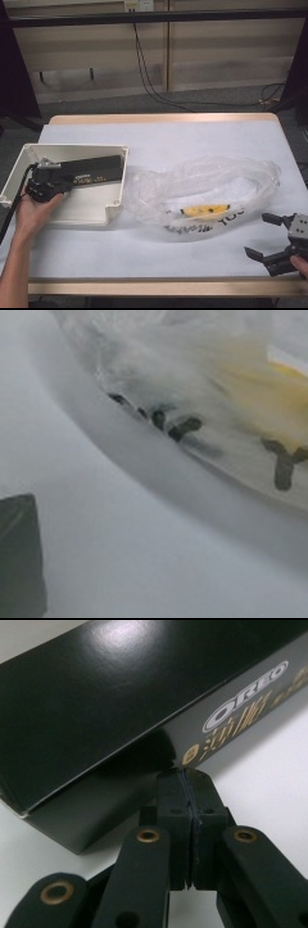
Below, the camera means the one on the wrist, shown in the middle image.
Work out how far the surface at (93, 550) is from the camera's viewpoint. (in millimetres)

191

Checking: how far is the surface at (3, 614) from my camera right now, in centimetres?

8.4

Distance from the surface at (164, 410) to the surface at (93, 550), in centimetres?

6.2

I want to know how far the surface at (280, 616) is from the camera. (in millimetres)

159

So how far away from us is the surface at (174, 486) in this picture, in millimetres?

211

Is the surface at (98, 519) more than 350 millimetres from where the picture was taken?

no

